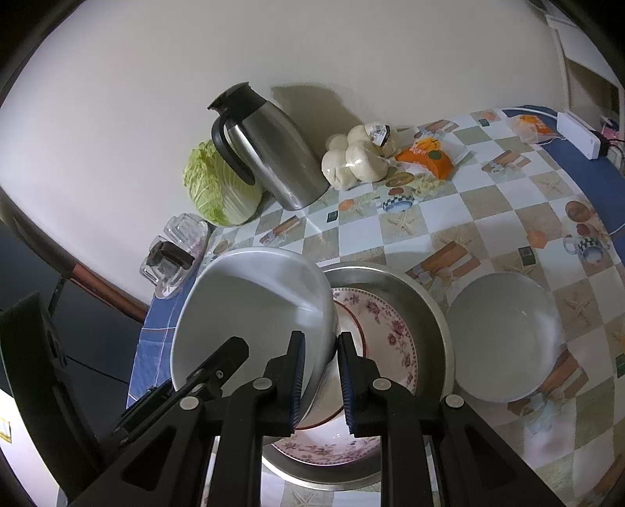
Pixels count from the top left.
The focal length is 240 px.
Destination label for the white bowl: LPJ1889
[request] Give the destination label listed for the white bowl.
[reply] The destination label for the white bowl is LPJ1889.
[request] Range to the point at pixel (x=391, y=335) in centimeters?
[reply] 21.6 cm.
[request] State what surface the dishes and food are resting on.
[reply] They are on a table covered with a patterned, checked tablecloth.
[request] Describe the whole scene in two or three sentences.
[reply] A black gripper holds a white bowl tilted over a metal basin that has dishes with a red floral pattern in it. Another white bowl sits to the right. Behind them are a steel jug with a black handle, a leafy green cabbage, some pale round items in a clear wrapper and an orange packet, near a plain pale wall.
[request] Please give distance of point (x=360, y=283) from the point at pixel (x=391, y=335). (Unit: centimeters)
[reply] 6.9 cm.
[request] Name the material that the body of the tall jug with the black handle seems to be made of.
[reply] Stainless steel or similar metal
